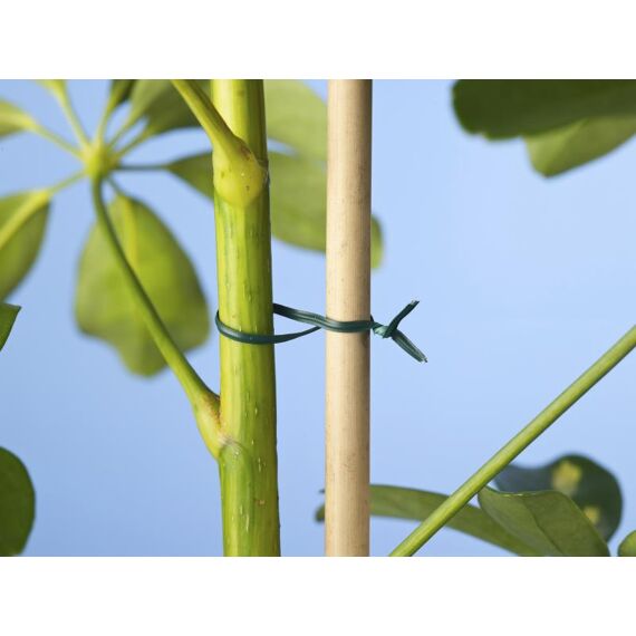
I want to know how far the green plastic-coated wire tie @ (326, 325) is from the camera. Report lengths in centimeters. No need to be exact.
It's about 34 cm away.

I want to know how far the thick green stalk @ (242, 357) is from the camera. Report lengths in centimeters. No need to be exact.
It's about 33 cm away.

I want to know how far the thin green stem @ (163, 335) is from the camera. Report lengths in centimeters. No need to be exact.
It's about 33 cm away.

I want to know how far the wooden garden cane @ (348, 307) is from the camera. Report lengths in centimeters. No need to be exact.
It's about 34 cm away.

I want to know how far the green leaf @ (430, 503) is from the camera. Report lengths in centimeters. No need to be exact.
It's about 37 cm away.

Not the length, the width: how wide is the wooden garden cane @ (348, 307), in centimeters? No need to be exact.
My estimate is 1 cm.

